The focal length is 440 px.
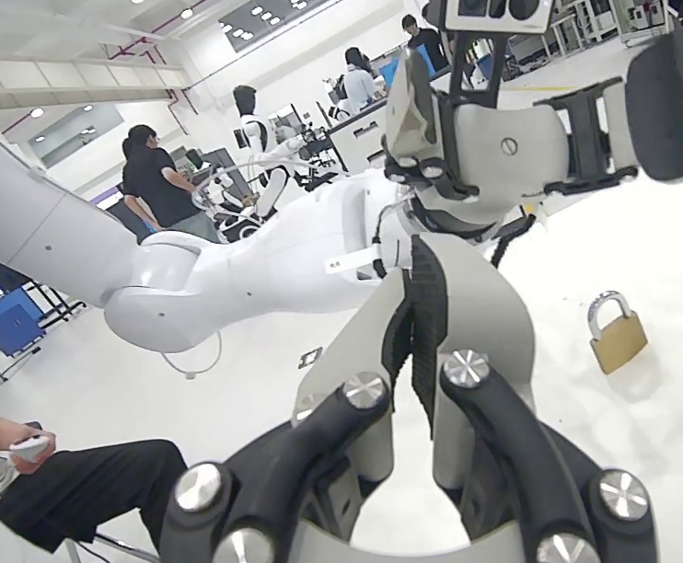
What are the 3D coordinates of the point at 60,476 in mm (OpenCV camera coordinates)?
(-671, 464, 1099)

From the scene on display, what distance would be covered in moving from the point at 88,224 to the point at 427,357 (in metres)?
0.433

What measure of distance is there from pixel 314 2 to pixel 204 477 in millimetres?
7589

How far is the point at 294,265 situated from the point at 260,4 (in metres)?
7.431

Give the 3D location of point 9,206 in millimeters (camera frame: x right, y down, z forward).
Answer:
(-295, -68, 405)

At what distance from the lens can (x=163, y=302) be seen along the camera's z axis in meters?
0.455

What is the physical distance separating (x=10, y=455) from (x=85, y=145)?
6827 mm

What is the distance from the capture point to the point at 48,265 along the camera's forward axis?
436 millimetres

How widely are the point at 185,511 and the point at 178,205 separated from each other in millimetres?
3666

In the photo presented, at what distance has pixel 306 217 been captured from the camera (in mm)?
397

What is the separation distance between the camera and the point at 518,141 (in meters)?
0.210

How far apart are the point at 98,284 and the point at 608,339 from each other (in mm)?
471

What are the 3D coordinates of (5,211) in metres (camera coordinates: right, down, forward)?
(-0.297, -0.063, 0.404)

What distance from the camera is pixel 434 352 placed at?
0.366 ft

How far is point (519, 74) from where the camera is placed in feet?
19.476

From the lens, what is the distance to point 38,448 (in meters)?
1.064

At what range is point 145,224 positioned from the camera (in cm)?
343.9

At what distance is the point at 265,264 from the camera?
1.372 feet
